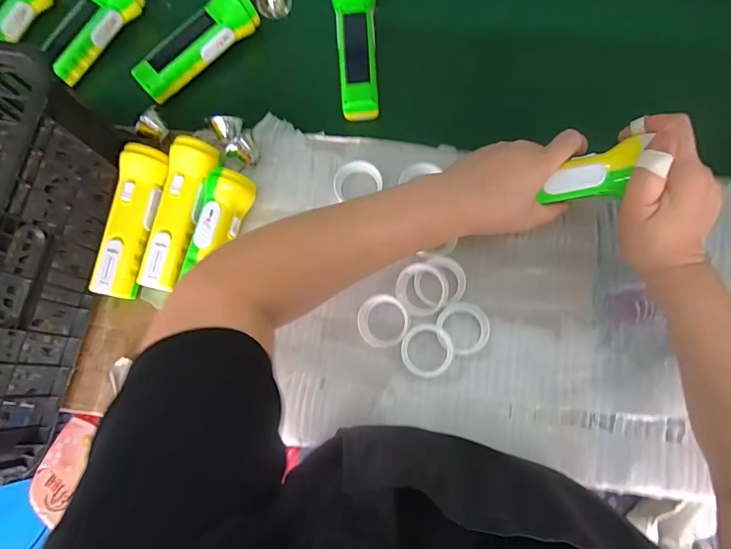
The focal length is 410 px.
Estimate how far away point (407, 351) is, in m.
0.41
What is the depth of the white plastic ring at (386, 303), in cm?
43.3
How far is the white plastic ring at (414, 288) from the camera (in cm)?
43.0
